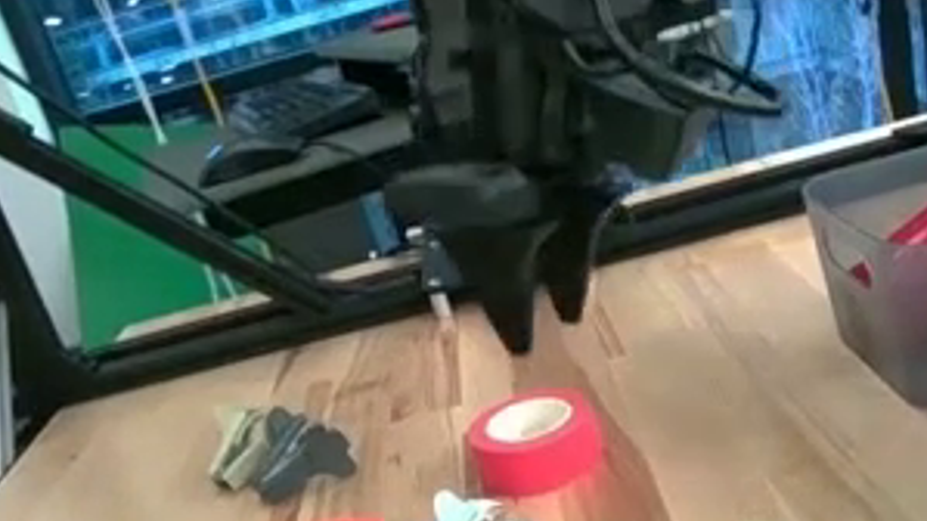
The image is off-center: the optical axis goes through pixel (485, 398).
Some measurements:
(1) Roughly where is the red tape roll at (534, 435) relative to the camera, in cm? Use x right, y down, z forward for the axes and give x, y, z.
Solution: (1.5, 2.0, 48.6)
